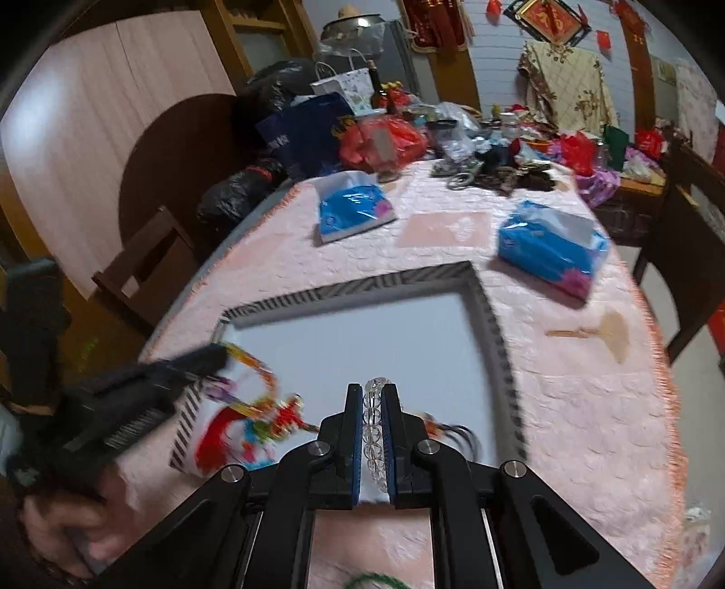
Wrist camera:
Q: Is the spot at pixel x=161, y=230 located more distant from the camera compared to the spot at pixel x=209, y=364? Write 1 for yes and 0 for no.
A: 1
Q: Is the spot at pixel x=553, y=194 located more distant from the camera compared to the spot at pixel x=403, y=424? Write 1 for yes and 0 for no.
A: 1
Q: Is the spot at pixel x=411, y=279 located more distant from the camera compared to the spot at pixel x=462, y=166? Write 1 for yes and 0 for no.
A: 0
Q: Tell me the distance from the viewpoint to the spot at pixel x=564, y=364. I need it in millimetres.
A: roughly 211 mm
